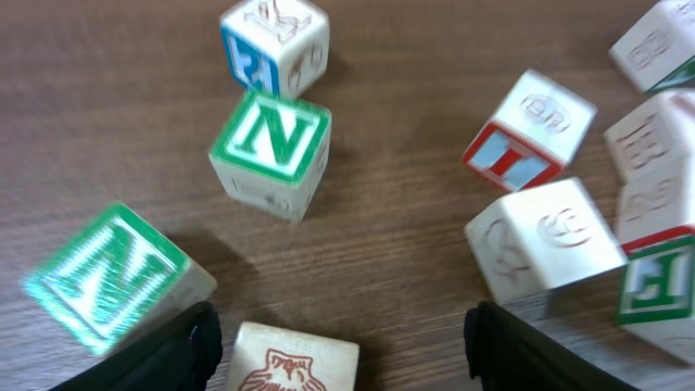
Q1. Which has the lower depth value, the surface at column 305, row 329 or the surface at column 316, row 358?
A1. The surface at column 316, row 358.

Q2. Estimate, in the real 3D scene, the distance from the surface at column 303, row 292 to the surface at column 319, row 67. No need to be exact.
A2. Approximately 4 in.

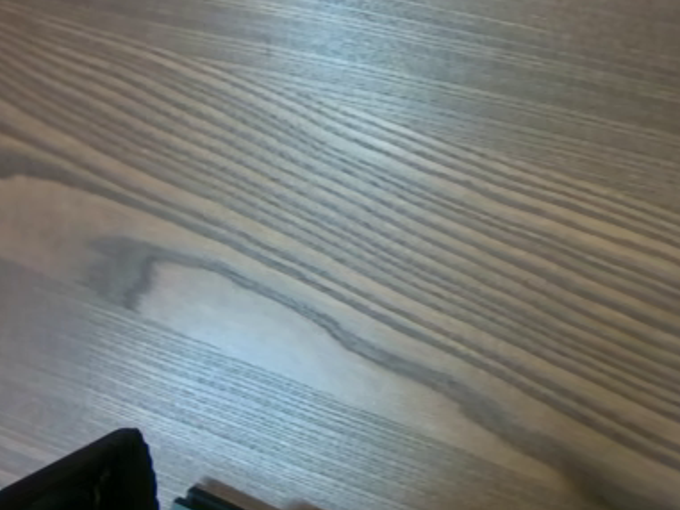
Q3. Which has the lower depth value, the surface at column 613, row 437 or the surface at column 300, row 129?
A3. The surface at column 613, row 437.

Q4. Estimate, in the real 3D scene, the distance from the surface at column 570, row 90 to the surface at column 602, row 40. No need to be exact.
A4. Approximately 1 in.

